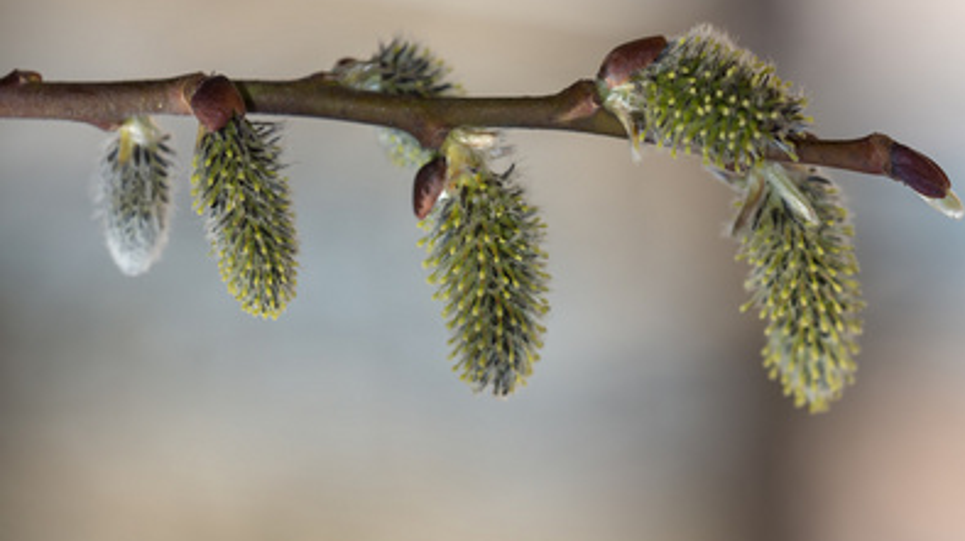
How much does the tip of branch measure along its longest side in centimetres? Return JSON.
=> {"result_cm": 1.2}
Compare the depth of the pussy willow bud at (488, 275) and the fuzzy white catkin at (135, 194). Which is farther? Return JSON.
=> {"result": "fuzzy white catkin"}
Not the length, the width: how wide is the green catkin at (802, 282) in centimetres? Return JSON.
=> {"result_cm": 1.4}
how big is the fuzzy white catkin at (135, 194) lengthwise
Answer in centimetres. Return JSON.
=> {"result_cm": 2.2}
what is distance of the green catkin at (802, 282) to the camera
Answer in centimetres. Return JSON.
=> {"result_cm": 19.5}
